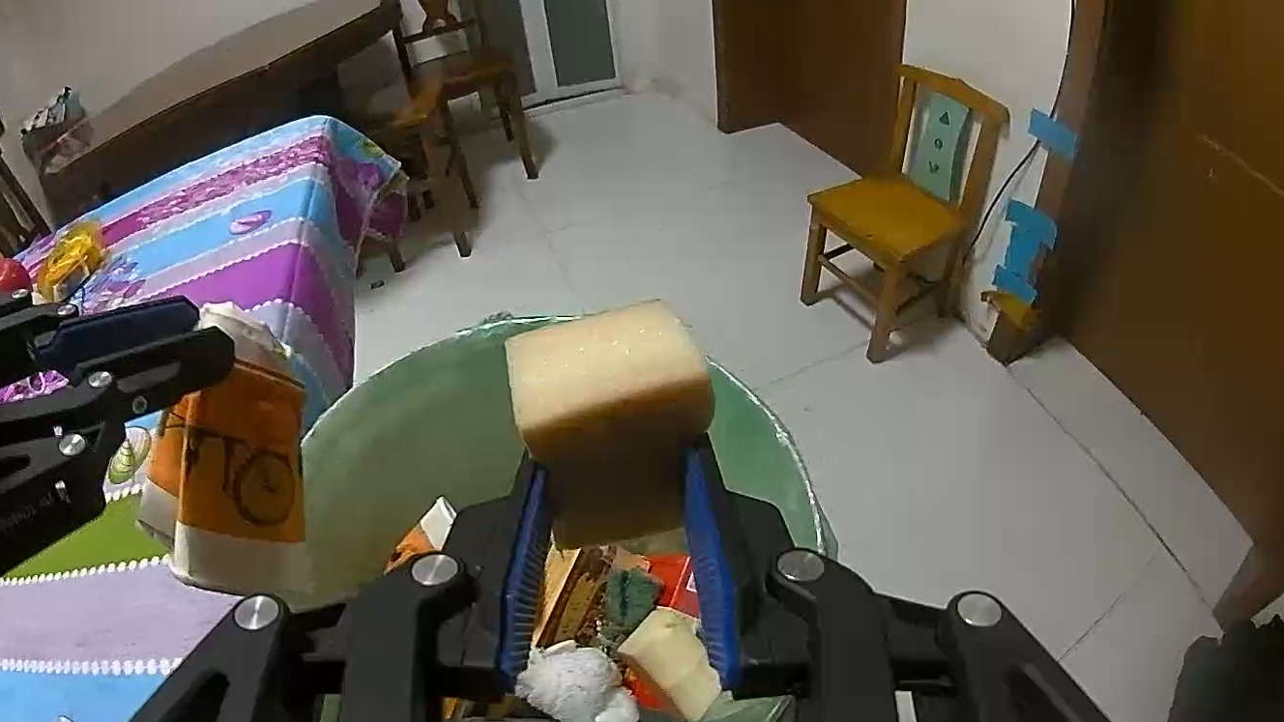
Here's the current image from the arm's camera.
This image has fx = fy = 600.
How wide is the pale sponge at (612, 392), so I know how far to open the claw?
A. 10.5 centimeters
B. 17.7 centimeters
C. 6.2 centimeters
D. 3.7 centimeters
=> D
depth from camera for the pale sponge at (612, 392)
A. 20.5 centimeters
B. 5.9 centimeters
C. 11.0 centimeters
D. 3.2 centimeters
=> C
